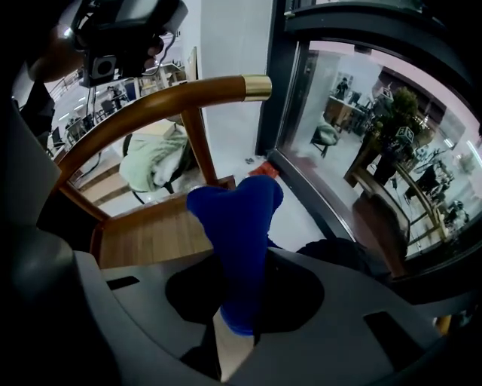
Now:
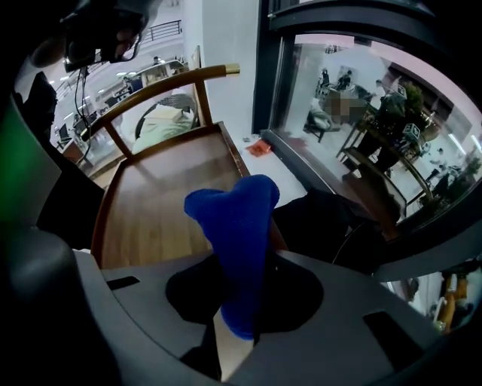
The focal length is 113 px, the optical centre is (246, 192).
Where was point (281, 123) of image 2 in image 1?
[288, 140]
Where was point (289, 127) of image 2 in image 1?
[296, 144]
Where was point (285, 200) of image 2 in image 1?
[298, 241]
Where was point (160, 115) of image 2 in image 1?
[150, 130]
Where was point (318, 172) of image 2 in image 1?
[332, 204]
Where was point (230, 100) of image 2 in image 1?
[233, 115]
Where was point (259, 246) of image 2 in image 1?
on the gripper
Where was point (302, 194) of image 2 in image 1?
[315, 233]
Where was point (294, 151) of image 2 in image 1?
[306, 177]
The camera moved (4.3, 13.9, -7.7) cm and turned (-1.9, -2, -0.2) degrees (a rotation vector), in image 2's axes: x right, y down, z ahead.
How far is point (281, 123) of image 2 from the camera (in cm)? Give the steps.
Match in image 1: (288, 140)
Lens distortion: too large to triangulate
Estimated depth ≈ 71.1 cm
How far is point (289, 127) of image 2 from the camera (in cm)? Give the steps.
Match in image 1: (296, 144)
Lens distortion: too large to triangulate
Estimated depth ≈ 77.0 cm
